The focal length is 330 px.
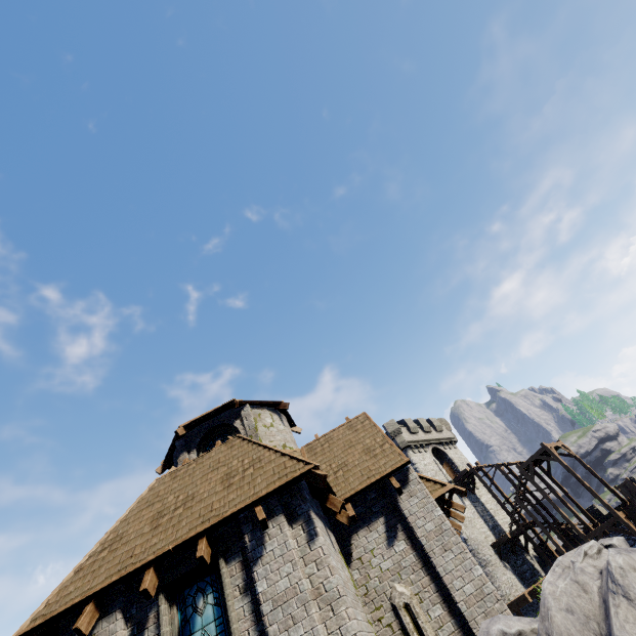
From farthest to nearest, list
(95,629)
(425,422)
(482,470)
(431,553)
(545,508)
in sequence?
(425,422)
(482,470)
(545,508)
(431,553)
(95,629)

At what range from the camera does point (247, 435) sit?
13.4 m

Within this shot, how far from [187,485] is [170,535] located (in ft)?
5.99

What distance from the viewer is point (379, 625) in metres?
7.93

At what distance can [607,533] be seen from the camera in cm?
2597

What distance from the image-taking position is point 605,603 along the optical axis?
413cm

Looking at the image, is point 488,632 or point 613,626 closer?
point 613,626

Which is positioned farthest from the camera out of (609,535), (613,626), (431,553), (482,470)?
(482,470)

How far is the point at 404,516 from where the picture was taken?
9415 mm

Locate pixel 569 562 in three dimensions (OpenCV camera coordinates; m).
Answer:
(3.96, 3.98, 5.06)

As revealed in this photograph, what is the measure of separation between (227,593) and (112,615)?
2.54 m

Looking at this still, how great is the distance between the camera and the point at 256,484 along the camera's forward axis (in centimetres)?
794

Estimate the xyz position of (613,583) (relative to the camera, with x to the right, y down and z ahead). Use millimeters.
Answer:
(3732, 3453, 4058)

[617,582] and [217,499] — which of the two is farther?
[217,499]

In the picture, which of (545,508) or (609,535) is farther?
(545,508)

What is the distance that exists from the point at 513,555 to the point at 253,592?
3327 centimetres

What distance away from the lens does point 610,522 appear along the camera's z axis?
914 inches

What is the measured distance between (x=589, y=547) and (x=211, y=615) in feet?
23.6

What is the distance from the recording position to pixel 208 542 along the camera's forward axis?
7120 mm

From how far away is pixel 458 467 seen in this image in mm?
36346

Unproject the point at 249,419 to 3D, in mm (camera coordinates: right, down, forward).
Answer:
(-2922, 4679, 13784)

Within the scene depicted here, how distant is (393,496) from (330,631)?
4.35 metres

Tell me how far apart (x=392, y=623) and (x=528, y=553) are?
3246 cm
